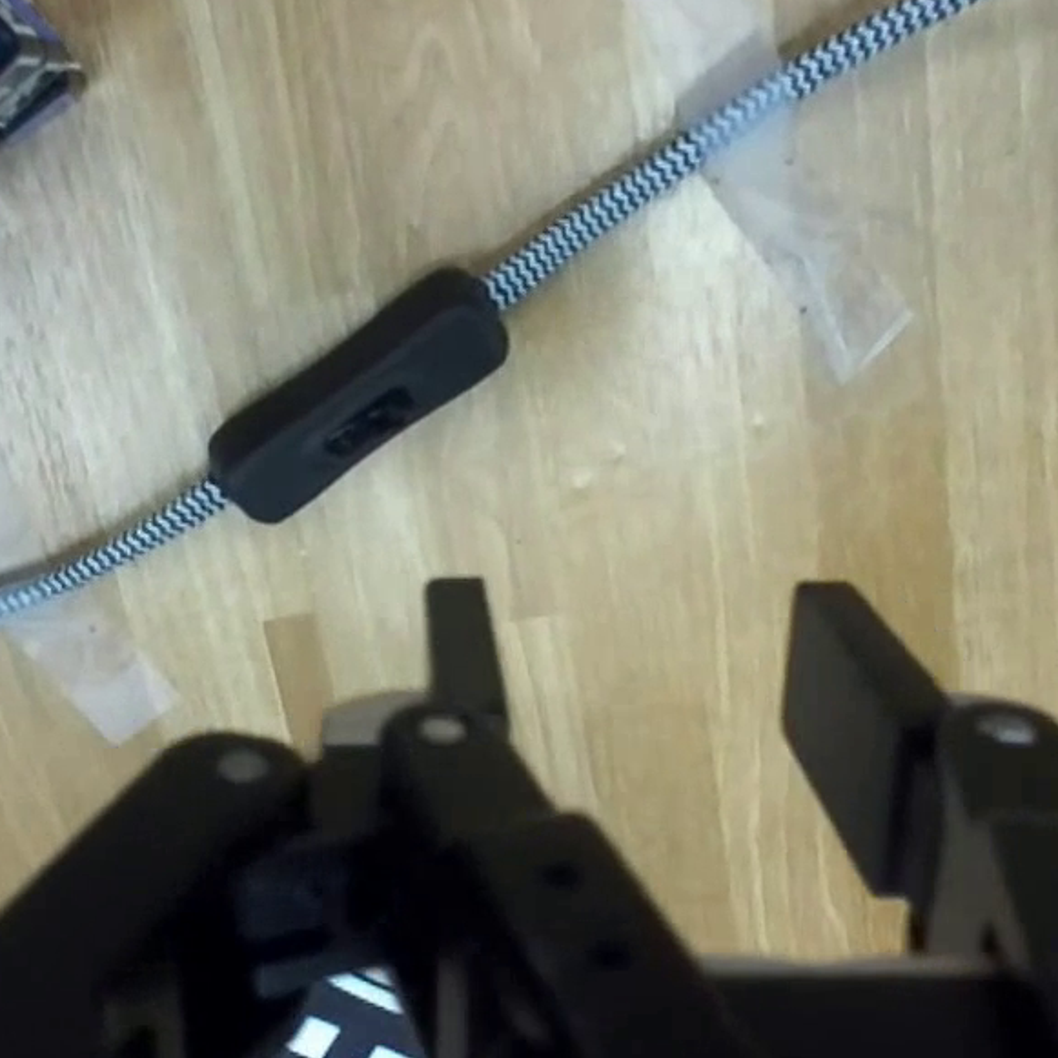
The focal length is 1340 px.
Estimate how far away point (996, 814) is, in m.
0.107
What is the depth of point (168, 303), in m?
0.246
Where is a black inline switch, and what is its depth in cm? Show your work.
Position in the image: (421, 352)
Edge pixels: (226, 493), (490, 301)
Span in pixels = sqrt((490 - 226)^2 + (493 - 301)^2) = 326 px
True span: about 5.8 cm
Depth = focal length * true span / span in pixels = 1340 * 5.8 / 326 = 23.8 cm
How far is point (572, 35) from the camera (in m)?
0.232
